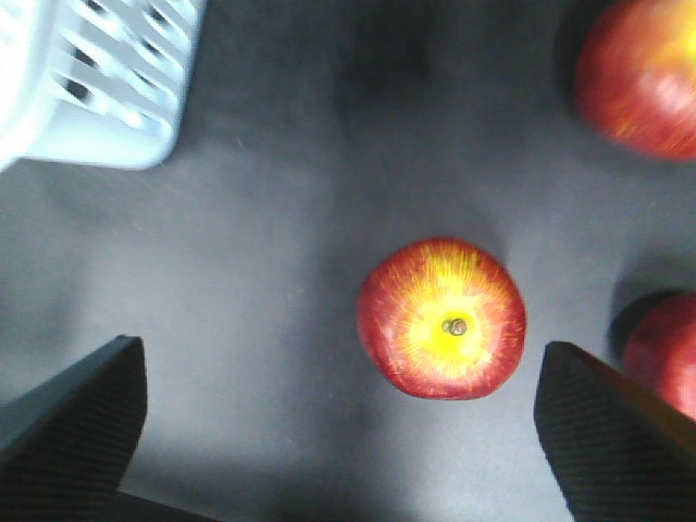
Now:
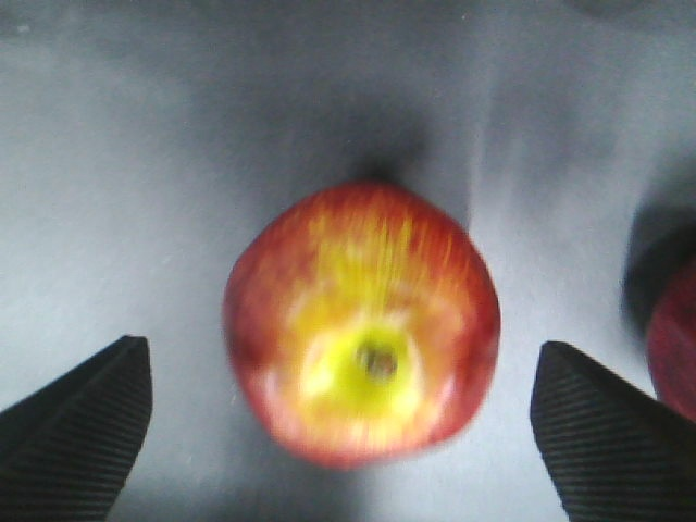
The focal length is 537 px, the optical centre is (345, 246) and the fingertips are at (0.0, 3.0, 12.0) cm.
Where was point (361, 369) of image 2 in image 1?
[446, 328]
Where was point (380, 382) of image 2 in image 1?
[456, 337]
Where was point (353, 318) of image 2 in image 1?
[444, 298]
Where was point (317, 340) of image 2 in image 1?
[422, 309]
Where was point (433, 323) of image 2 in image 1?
[488, 306]
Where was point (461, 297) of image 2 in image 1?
[504, 295]
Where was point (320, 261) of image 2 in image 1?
[427, 266]
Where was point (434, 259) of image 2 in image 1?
[490, 272]
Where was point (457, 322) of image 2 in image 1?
[502, 308]
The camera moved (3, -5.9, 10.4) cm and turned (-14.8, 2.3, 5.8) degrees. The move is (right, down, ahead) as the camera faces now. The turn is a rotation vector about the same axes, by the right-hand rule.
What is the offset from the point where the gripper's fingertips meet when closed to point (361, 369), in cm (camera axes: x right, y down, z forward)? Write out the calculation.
Same point in image 1: (446, 328)
Lens distortion: small
With the camera's turn undone = (446, 328) rotated by (14.8, -2.3, -5.8) degrees = (424, 179)
Disparity in y = 179 - 369 = -190 px
Pixels from centre = 179 - 246 = -67 px
Depth = (focal length · move down - pixels from centre · move ahead) / disparity = (537 · (-5.9) - (-67) · 10.4) / (-190) = (-3168.3 - (-696.8)) / (-190) = -2471.5 / (-190) = 13.0 cm
Right of the camera = (x - centre x) · depth / focal length = (361 - 345) · 13.0 / 537 = 0.4 cm
Down from the camera = (y - centre y) · depth / focal length = (369 - 246) · 13.0 / 537 = 3.0 cm
From the fingertips = (right, down, depth) - fingertips = (0.4, 3.0, 13.0) - (0.0, 3.0, 12.0) = (0.4, 0.0, 1.0) cm
If I closed now, would that point be between the fingertips? maybe
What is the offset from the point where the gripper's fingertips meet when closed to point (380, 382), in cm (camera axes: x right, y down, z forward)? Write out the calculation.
Same point in image 1: (456, 337)
Lens distortion: small
With the camera's turn undone = (456, 337) rotated by (14.8, -2.3, -5.8) degrees = (434, 187)
Disparity in y = 187 - 382 = -195 px
Pixels from centre = 187 - 246 = -59 px
Depth = (focal length · move down - pixels from centre · move ahead) / disparity = (537 · (-5.9) - (-59) · 10.4) / (-195) = (-3168.3 - (-613.6)) / (-195) = -2554.7 / (-195) = 13.1 cm
Right of the camera = (x - centre x) · depth / focal length = (380 - 345) · 13.1 / 537 = 0.9 cm
Down from the camera = (y - centre y) · depth / focal length = (382 - 246) · 13.1 / 537 = 3.3 cm
From the fingertips = (right, down, depth) - fingertips = (0.9, 3.3, 13.1) - (0.0, 3.0, 12.0) = (0.9, 0.3, 1.1) cm
If I closed now, would that point be between the fingertips? maybe
